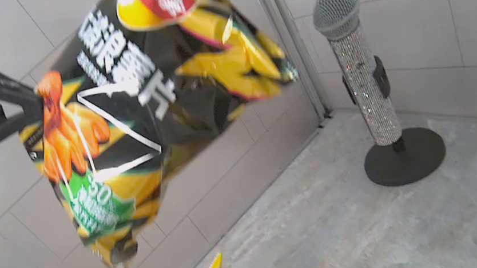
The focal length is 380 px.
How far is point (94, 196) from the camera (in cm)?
26.9
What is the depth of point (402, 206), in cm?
56.1
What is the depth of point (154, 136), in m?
0.257
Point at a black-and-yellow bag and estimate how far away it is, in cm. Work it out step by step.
Location: (163, 64)
Opposite edges: (74, 36), (204, 146)
Span in the image = √((204 − 74)² + (146 − 36)²) = 170 px
True span ≈ 11.9 cm
Depth = focal length × true span / span in the image = 380 × 11.9 / 170 = 26.6 cm
